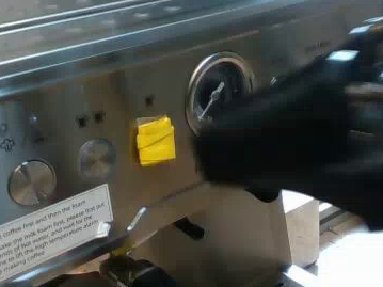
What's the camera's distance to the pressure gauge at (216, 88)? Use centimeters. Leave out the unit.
32.6

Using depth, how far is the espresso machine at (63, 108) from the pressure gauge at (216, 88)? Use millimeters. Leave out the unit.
85

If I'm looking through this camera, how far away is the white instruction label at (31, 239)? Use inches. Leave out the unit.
10.9

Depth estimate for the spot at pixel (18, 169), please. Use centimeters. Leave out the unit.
26.6

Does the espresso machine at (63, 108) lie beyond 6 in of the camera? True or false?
True.

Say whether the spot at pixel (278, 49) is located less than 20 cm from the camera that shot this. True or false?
False.

